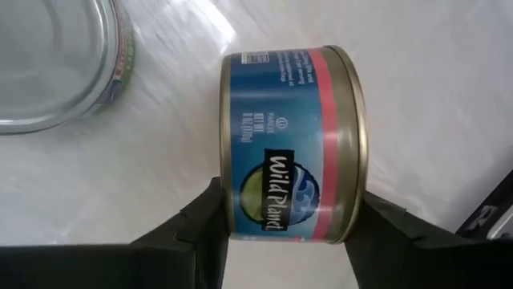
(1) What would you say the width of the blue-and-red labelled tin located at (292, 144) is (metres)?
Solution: 0.045 m.
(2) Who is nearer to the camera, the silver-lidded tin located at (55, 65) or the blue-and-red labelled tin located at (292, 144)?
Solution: The blue-and-red labelled tin.
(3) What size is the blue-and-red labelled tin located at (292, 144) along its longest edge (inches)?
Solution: 2.7 in.
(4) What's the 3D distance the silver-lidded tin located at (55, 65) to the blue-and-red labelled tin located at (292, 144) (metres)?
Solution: 0.101 m.
